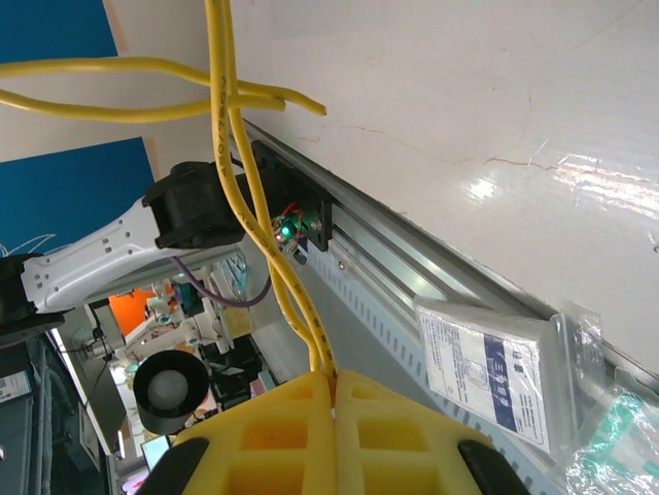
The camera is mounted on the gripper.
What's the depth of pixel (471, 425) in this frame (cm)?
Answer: 30.2 centimeters
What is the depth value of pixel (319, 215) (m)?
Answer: 0.412 meters
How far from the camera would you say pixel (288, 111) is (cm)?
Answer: 42.4 centimeters
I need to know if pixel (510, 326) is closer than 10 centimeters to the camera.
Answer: No
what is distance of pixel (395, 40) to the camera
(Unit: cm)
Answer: 25.1 centimeters
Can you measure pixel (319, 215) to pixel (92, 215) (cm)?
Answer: 45.6 centimeters
